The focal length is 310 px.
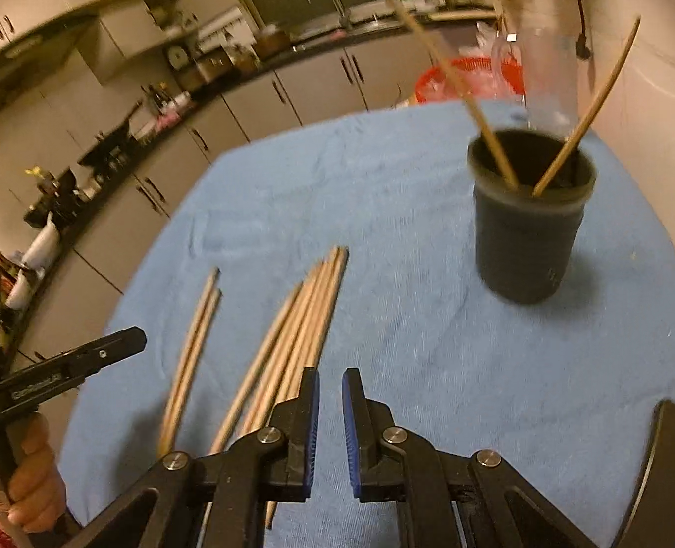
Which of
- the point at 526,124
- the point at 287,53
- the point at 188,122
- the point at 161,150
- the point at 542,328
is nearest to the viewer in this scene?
the point at 542,328

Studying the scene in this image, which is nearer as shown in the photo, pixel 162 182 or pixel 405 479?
pixel 405 479

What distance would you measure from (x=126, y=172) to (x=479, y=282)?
1.226 metres

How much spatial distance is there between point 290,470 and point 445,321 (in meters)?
0.163

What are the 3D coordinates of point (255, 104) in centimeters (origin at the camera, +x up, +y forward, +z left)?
(92.7, 142.6, 43.2)

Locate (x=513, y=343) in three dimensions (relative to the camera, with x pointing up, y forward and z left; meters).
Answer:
(-0.044, 0.176, -0.118)

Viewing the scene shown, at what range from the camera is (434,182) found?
11.97 inches

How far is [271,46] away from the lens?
140.9 centimetres

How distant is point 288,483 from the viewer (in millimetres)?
66

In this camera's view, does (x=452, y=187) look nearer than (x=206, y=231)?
Yes

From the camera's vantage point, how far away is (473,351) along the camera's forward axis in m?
0.183

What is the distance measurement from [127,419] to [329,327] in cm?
23.8

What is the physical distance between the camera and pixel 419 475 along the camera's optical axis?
61mm

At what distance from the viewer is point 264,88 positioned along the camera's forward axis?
1.340 meters

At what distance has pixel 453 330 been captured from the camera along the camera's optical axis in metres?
0.198

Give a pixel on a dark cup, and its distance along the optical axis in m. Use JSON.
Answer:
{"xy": [528, 224], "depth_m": 0.138}

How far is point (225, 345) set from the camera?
25.6cm

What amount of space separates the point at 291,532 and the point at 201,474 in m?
0.130
